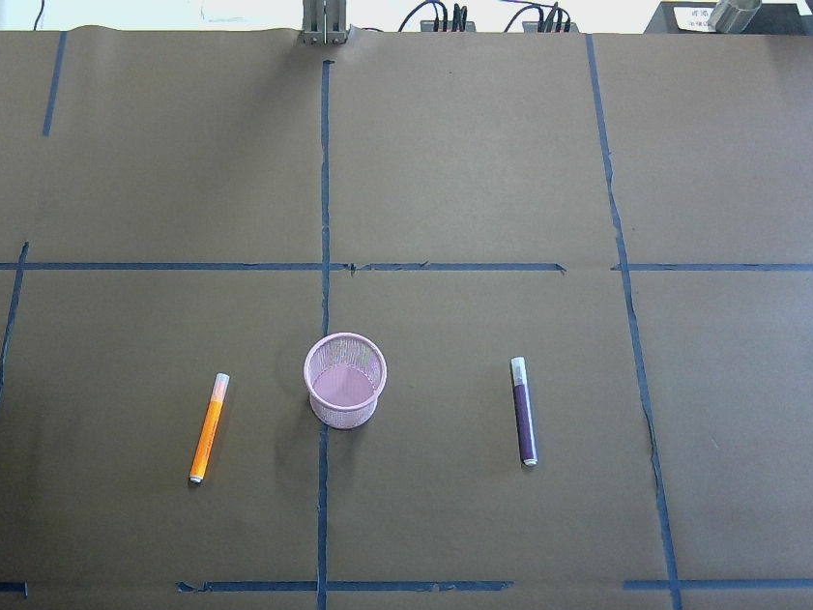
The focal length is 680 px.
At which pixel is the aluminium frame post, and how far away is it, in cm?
(325, 21), 98.9 cm
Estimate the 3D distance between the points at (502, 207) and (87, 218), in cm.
57.0
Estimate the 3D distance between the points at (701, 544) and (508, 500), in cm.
22.5
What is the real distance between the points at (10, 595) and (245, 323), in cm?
40.9
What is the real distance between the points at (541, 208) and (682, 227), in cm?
19.4
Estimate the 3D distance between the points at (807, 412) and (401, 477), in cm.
50.6
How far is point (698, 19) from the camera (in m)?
1.100
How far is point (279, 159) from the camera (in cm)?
96.0
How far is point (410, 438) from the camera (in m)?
0.818
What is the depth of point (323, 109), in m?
0.991
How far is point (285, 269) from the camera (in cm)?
89.6
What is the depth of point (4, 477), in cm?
79.4
